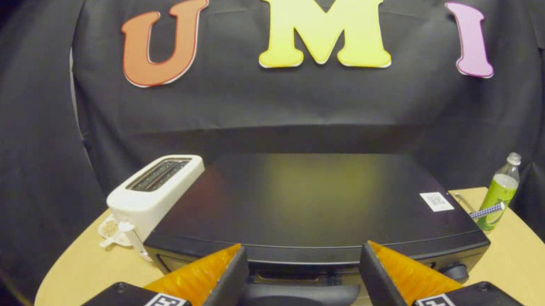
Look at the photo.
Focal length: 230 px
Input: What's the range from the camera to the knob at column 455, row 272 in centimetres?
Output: Around 12.3 centimeters.
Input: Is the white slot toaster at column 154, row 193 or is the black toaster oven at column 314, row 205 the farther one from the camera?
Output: The white slot toaster sits farther back.
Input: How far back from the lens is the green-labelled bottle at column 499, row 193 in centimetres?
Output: Maybe 25.2 centimeters.
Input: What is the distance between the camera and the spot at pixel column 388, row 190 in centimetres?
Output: The spot at pixel column 388, row 190 sits about 23.0 centimeters away.
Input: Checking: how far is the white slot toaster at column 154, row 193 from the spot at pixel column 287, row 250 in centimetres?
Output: 23.2 centimeters
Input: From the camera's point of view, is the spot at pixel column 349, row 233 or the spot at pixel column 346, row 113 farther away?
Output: The more distant is the spot at pixel column 346, row 113.
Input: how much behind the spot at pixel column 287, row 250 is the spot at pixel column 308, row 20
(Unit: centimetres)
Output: The spot at pixel column 308, row 20 is 34.5 centimeters farther back.
